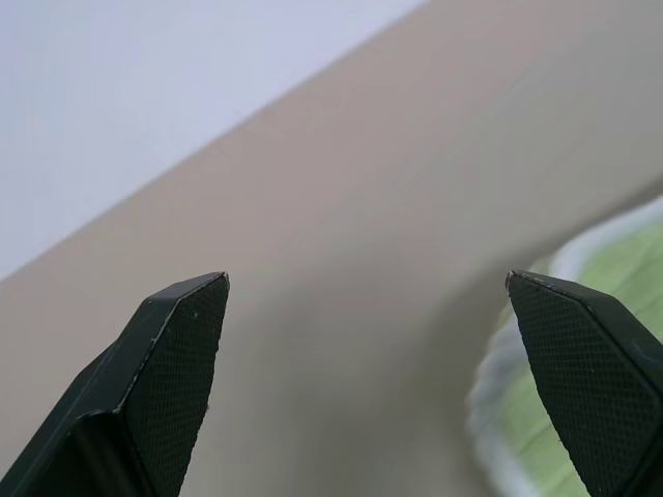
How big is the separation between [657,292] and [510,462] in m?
0.09

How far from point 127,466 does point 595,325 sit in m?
0.08

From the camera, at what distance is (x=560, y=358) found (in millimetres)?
80

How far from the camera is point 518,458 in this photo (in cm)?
12.9

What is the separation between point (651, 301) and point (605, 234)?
0.03 metres

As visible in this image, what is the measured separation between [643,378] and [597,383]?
11 millimetres

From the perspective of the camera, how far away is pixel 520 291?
0.321 feet

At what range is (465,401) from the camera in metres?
0.14

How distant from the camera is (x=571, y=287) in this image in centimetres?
8.3

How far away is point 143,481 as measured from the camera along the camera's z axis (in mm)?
61

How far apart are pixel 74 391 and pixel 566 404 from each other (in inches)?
3.40

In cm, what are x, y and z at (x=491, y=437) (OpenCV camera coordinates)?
(5.3, 6.2, 13.5)

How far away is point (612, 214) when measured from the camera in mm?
176

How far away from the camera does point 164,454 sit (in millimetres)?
66

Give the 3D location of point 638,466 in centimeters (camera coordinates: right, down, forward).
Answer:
(4.6, 3.3, 6.1)

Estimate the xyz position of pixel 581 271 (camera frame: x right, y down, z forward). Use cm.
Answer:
(10.2, 0.9, 16.4)

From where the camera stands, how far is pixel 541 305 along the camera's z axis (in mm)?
88
